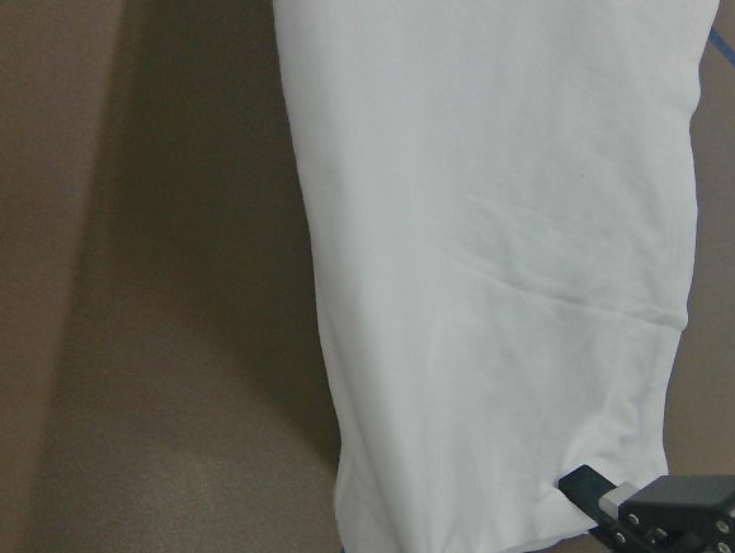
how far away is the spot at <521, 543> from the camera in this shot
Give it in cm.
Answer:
I'd say 30.5 centimeters.
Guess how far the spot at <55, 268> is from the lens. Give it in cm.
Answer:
The spot at <55, 268> sits about 19.0 centimeters away.
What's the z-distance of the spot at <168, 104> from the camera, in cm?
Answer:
It's roughly 20.7 centimeters from the lens.
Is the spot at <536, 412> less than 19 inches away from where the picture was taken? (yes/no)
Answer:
yes
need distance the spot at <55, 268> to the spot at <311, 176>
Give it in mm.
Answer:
~87 millimeters
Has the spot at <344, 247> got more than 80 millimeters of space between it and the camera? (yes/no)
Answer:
yes
